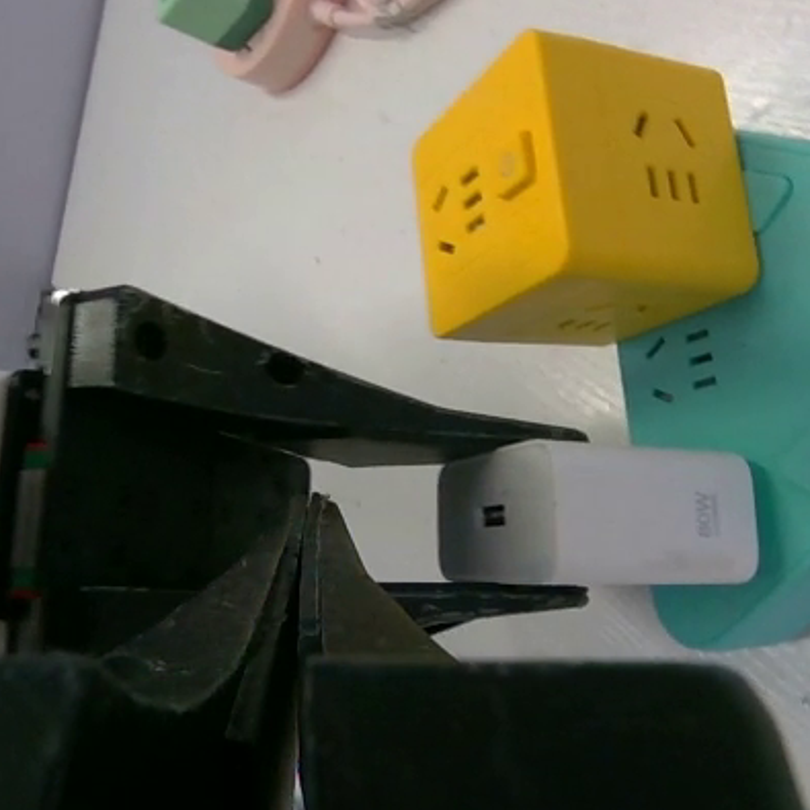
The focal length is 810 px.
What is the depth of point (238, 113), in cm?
48.6
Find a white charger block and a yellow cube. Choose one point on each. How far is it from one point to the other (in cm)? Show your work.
White charger block: at (534, 511), depth: about 17.6 cm
Yellow cube: at (583, 218), depth: about 17.4 cm
Difference in the image plane: about 6.4 cm
Depth difference = 17.6 - 17.4 = 0.2 cm
Distance = sqrt(difference in the image plane^2 + depth difference^2) = sqrt(6.4^2 + 0.2^2) = 6.4 cm
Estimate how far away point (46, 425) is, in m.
0.155
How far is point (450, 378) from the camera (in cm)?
33.2
